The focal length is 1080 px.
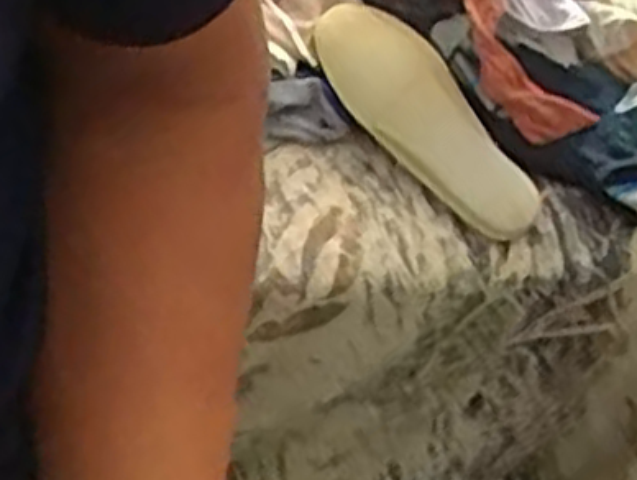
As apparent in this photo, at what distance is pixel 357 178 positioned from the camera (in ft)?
2.85

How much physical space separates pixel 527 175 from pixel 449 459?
0.32 meters

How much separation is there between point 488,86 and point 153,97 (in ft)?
1.82

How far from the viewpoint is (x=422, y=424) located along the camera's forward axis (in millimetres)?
1000

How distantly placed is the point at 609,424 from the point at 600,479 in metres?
0.07

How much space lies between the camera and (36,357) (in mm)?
384

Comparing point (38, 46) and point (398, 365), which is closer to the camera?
point (38, 46)

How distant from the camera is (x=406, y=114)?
851mm

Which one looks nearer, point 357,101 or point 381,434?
point 357,101

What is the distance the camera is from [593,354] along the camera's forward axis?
3.074 ft

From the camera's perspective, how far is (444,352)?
90.5 centimetres

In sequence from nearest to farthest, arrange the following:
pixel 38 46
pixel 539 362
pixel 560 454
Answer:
1. pixel 38 46
2. pixel 539 362
3. pixel 560 454

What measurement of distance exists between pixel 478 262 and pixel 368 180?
0.11 metres

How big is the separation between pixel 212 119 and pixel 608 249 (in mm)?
559

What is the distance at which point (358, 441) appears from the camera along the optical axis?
1.01 m

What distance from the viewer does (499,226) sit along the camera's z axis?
33.64 inches

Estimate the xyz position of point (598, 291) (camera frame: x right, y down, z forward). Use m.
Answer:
(0.224, 0.041, 0.863)

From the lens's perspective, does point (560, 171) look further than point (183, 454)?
Yes

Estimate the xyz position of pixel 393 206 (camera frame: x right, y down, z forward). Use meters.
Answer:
(0.060, -0.027, 0.858)

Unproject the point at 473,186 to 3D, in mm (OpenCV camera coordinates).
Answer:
(123, -42, 850)

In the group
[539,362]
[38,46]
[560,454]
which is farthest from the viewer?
[560,454]

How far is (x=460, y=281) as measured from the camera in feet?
2.77
